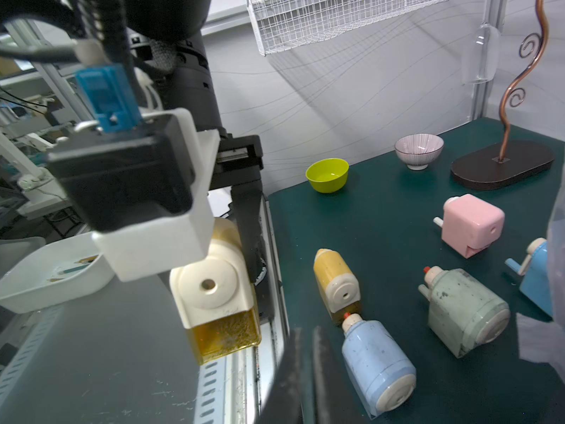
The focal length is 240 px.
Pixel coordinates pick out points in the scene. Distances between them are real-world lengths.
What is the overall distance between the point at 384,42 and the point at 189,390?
0.767 meters

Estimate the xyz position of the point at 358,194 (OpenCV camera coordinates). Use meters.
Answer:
(0.198, -0.044, 0.595)

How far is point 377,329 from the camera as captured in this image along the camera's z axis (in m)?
0.257

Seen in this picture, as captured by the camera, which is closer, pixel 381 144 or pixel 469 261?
pixel 469 261

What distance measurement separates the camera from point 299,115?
635 mm

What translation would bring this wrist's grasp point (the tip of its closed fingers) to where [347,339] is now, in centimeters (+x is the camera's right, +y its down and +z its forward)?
(6.4, 8.3, 16.7)

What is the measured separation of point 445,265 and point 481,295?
14.6 cm

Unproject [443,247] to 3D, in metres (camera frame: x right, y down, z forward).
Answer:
(0.293, 0.060, 0.407)

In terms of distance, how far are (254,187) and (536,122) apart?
83.0 cm

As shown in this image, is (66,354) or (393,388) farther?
(66,354)

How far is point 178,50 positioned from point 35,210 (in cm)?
122.7

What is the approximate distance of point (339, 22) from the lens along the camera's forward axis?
0.523 m

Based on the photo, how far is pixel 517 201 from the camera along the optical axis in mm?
435

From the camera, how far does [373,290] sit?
385mm

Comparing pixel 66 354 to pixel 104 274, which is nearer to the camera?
pixel 66 354

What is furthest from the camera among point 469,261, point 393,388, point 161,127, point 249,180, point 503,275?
point 469,261

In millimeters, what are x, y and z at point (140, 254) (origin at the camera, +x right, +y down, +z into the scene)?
(-47, 13, 84)

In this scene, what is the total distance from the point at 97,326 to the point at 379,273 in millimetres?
534

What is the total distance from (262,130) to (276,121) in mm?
44

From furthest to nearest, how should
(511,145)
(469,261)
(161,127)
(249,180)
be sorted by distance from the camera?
1. (511,145)
2. (469,261)
3. (249,180)
4. (161,127)

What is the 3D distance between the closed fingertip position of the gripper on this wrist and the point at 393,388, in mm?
190

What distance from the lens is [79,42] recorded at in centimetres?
7.7

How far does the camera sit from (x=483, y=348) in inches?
11.08

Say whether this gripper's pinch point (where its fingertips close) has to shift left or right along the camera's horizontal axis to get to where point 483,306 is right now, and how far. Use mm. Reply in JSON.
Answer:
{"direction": "right", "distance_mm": 206}

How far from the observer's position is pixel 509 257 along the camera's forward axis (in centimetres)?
35.7

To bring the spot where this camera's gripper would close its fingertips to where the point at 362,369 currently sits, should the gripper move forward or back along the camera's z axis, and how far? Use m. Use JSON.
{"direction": "forward", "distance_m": 0.140}

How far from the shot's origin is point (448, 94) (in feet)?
2.135
